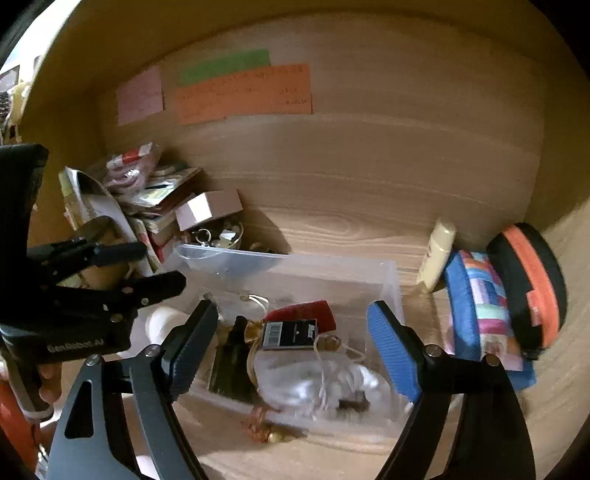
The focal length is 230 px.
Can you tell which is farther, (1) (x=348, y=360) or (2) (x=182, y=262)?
(2) (x=182, y=262)

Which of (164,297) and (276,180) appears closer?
(164,297)

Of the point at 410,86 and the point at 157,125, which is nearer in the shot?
the point at 410,86

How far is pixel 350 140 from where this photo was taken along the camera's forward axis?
0.788ft

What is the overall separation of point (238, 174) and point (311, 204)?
0.115 meters

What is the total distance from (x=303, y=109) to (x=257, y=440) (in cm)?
34.0

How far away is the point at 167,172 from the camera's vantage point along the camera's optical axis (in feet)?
0.965

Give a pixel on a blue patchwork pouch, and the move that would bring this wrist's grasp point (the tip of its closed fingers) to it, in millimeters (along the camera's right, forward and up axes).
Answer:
[479,314], offset (184, 30, -31)

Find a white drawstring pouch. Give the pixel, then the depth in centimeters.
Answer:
(321, 380), 12.3 centimeters

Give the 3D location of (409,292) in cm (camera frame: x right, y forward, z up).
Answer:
(16.2, 27.7, -6.5)

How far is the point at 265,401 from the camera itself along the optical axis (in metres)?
0.129

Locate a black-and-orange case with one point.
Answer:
(527, 284)

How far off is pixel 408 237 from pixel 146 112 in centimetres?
46.7

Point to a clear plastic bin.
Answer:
(295,258)

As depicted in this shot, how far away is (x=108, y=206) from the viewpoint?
0.256 meters

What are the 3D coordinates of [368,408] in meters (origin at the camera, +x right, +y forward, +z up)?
(0.052, 0.118, -0.109)

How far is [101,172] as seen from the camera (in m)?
0.276

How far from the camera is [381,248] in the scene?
307mm

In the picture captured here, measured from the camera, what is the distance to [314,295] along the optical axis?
0.870ft

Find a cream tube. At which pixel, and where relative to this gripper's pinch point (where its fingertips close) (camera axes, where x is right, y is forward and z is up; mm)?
(437, 254), offset (173, 102, 25)

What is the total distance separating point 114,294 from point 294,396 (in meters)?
0.125

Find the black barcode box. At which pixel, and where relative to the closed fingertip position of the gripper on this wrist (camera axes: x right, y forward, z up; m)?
(290, 334), offset (-0.002, 0.053, -0.038)

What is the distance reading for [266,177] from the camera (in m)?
0.303
